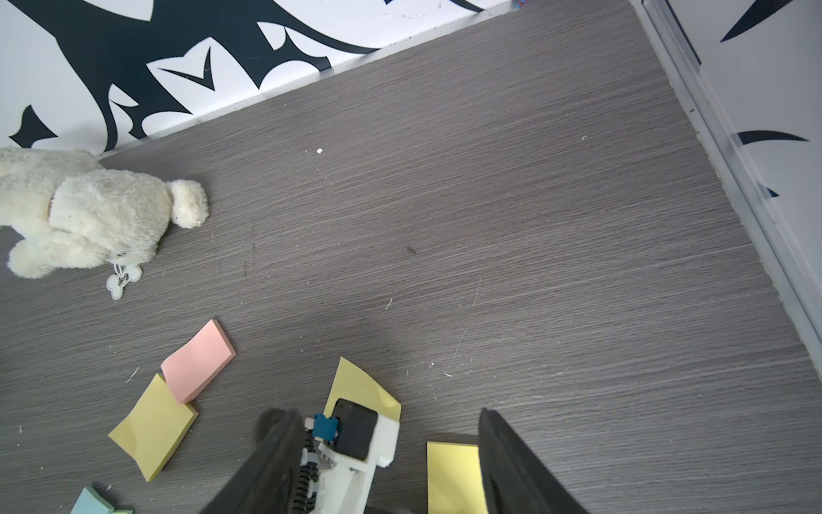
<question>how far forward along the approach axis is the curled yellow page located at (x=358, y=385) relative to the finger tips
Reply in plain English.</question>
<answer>Looking down the gripper's axis, the fingertips are behind the curled yellow page located at (x=358, y=385) by 14.7cm.</answer>
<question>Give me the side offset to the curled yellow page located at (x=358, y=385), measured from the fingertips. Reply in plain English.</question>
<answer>In the left-right direction, the curled yellow page located at (x=358, y=385) is displaced from the claw by 4.0cm to the left.</answer>
